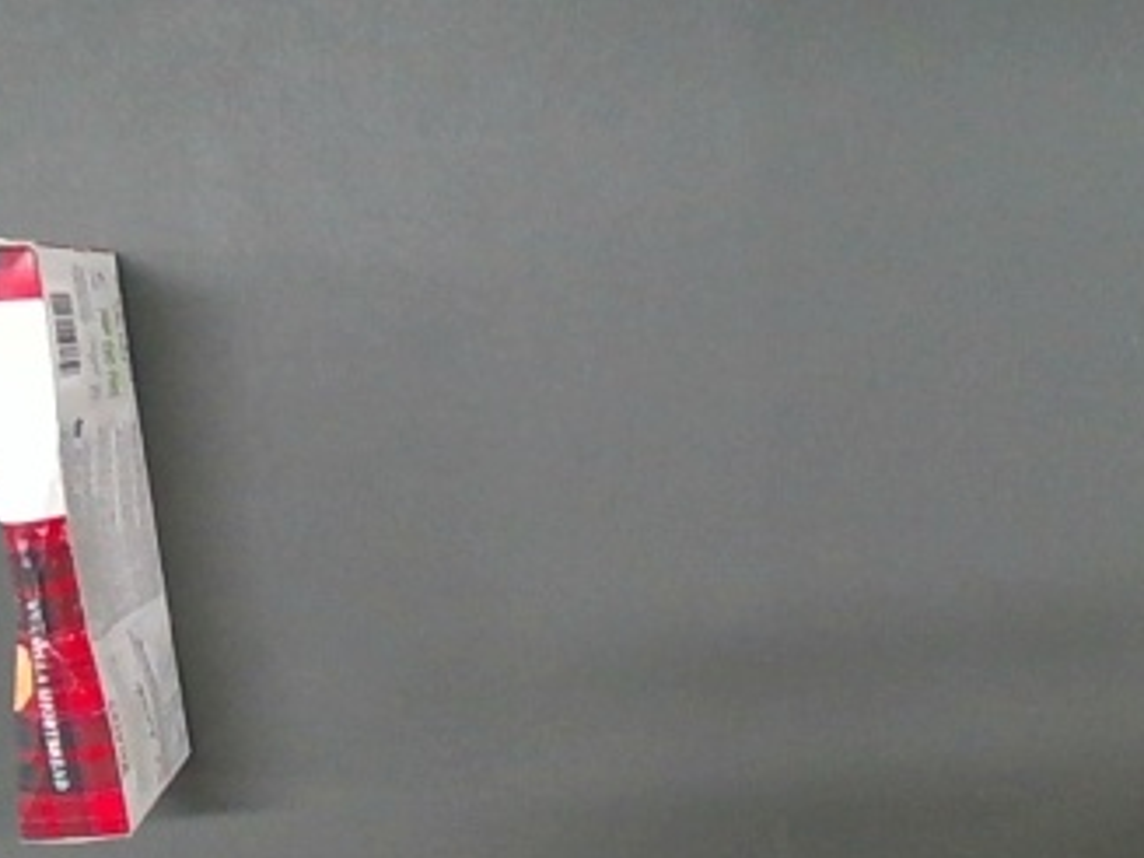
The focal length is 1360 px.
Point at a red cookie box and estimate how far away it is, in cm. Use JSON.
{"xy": [57, 537], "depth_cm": 46.8}
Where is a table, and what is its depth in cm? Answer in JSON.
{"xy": [718, 474], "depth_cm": 56.0}
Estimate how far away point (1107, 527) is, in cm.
56.2
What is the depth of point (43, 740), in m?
0.482
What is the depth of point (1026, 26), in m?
0.519
